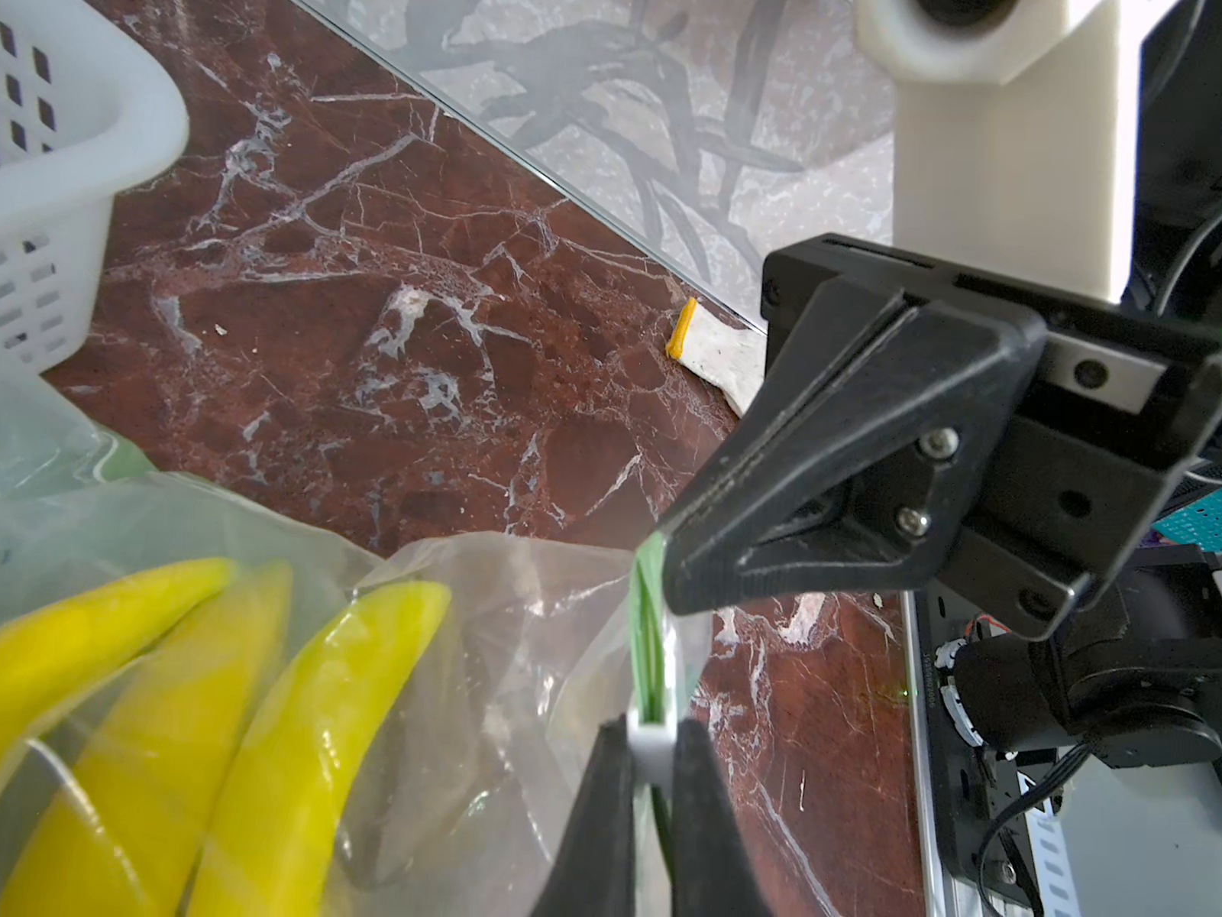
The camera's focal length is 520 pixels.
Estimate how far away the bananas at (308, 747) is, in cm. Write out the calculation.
Actual size ~ 3.2 cm
Opposite edges: (251, 723), (359, 769)
Size in the image = sqrt((359 - 251)**2 + (769 - 723)**2) = 117 px
Distance = focal length * actual size / size in the image = 520 * 3.2 / 117 = 14.2 cm
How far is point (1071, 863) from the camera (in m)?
0.334
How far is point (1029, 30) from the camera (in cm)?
8.1
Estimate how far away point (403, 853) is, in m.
0.177
